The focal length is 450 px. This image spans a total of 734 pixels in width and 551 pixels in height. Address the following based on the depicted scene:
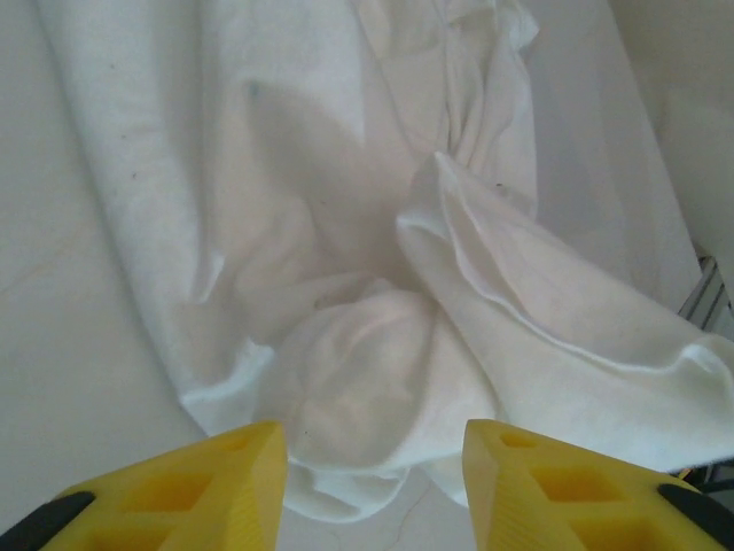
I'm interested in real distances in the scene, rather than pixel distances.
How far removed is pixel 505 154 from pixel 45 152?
0.882 feet

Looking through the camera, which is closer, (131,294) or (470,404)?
(470,404)

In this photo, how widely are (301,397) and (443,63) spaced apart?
22.0 cm

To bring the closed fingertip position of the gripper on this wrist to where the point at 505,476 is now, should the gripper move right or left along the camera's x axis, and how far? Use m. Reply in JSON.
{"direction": "right", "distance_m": 0.019}

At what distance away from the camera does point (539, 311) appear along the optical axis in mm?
161

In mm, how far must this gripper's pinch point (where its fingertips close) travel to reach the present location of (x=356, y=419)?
43

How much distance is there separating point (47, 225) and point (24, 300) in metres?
0.027

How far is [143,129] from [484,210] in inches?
5.49

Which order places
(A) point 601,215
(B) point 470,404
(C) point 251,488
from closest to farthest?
(C) point 251,488 → (B) point 470,404 → (A) point 601,215

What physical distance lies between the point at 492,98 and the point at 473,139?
4.0 centimetres

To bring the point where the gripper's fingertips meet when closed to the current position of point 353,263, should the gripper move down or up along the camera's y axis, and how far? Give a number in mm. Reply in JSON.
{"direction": "up", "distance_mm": 40}

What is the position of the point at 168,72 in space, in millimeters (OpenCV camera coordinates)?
(-86, -87, 193)

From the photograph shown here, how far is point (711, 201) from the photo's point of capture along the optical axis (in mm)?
580

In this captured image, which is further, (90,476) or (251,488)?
(90,476)

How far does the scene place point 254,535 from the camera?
0.072 m

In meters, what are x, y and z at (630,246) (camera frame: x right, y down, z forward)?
(0.263, -0.029, 0.448)

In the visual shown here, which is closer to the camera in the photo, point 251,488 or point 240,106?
point 251,488

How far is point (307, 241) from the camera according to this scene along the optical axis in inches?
7.75

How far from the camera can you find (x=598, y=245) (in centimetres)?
40.6

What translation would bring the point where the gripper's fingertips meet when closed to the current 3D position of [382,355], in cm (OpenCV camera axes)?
(0.3, -1.0, 4.8)

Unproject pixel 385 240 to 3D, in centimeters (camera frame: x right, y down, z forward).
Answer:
(0.8, -1.5, 19.5)

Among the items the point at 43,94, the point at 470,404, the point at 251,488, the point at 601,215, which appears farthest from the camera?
the point at 601,215

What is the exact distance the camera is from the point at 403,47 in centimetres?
25.1

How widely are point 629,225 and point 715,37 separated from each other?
0.882 ft

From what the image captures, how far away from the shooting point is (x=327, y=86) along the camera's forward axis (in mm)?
179

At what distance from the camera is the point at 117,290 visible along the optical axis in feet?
0.547

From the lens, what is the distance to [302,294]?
175 mm
